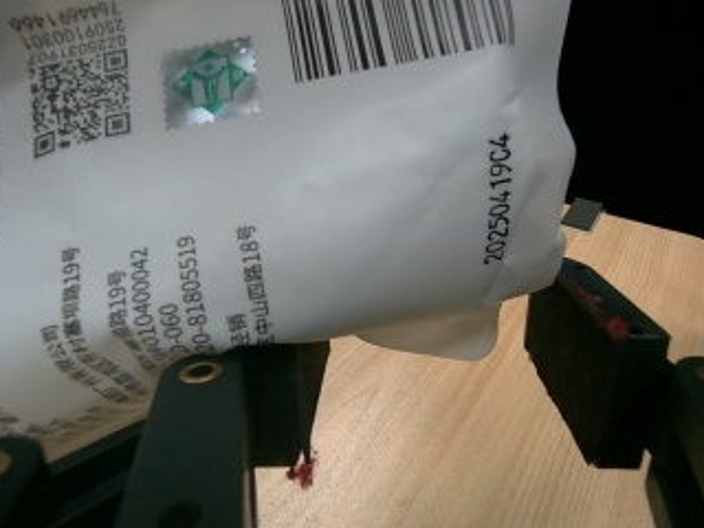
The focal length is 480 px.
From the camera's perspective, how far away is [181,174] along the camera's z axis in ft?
0.21

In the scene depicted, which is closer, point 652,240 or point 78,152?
point 78,152

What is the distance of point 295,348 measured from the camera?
2.67 inches

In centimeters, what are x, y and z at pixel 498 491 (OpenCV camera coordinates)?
(5.4, 8.4, 17.2)

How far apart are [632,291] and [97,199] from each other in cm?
27.7

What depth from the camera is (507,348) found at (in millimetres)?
231

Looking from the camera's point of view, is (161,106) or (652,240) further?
(652,240)

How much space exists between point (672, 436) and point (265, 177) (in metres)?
0.07

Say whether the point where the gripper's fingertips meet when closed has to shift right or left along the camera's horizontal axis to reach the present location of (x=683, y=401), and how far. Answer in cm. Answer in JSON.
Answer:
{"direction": "right", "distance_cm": 2.6}

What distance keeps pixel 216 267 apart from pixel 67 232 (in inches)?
0.80

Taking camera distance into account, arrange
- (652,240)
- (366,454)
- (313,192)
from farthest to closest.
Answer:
(652,240), (366,454), (313,192)

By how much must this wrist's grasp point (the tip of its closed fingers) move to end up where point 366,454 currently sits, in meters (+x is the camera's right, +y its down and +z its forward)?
(-0.011, 0.068, 0.076)

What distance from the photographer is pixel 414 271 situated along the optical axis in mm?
62

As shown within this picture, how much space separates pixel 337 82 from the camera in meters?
0.06

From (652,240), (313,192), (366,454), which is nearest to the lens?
(313,192)

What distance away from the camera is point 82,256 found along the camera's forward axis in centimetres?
6.3

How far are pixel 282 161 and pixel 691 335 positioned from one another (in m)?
0.26

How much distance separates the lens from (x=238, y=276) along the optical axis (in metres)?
0.06

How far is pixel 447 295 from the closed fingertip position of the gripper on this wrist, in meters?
0.05

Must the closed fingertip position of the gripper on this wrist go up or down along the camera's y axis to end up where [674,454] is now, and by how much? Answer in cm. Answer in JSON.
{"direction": "down", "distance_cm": 1.9}

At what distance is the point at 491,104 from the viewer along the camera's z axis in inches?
2.34

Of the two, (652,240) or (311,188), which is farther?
(652,240)

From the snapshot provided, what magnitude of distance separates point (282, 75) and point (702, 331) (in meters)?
0.26

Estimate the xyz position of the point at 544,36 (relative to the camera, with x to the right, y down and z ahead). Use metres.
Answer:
(0.025, -0.030, 0.060)

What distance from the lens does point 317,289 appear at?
62mm

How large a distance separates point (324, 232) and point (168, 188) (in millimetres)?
21

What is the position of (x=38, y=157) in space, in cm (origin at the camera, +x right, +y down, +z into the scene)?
(-4.2, -1.4, 6.6)
